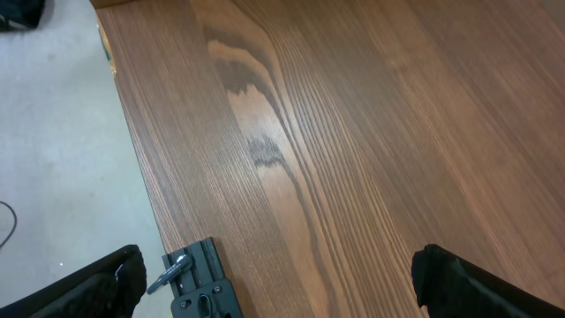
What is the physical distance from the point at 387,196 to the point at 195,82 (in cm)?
33.2

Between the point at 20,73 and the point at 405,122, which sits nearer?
the point at 405,122

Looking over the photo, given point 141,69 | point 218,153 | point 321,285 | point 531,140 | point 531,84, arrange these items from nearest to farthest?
point 321,285, point 218,153, point 141,69, point 531,140, point 531,84

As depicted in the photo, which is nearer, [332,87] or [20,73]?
[332,87]

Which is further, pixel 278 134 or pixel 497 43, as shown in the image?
pixel 497 43

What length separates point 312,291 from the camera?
1.185 feet

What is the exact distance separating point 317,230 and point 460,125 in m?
0.29

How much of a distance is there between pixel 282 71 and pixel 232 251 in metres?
0.28

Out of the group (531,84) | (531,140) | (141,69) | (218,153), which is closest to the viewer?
(218,153)

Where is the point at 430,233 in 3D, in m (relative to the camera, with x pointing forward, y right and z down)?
(0.399, 0.206, 0.103)

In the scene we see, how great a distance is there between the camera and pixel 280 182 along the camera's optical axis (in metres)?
0.40

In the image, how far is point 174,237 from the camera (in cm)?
36.5

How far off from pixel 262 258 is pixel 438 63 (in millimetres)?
438

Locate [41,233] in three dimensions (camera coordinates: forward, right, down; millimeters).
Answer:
(1038, -885, 270)

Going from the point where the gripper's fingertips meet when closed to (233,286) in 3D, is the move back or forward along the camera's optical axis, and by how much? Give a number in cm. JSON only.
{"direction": "forward", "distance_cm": 25.8}

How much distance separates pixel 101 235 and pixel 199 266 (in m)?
0.93

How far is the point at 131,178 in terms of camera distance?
1130 mm

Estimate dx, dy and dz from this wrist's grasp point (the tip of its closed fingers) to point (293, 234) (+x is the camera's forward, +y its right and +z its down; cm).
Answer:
(28.6, 1.5, 6.5)

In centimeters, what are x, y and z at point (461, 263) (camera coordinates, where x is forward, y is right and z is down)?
(7.6, 4.8, 2.8)

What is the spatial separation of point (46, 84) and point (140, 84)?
115.2 cm

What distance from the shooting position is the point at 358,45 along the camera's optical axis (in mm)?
490

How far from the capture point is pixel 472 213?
1.361ft

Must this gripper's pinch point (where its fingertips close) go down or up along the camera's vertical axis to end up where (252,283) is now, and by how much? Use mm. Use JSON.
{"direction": "down", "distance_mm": 121}

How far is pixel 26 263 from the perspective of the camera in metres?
1.00

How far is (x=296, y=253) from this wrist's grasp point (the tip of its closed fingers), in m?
0.29

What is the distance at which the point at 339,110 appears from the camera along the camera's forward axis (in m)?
0.45

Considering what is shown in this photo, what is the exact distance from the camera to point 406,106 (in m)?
0.46
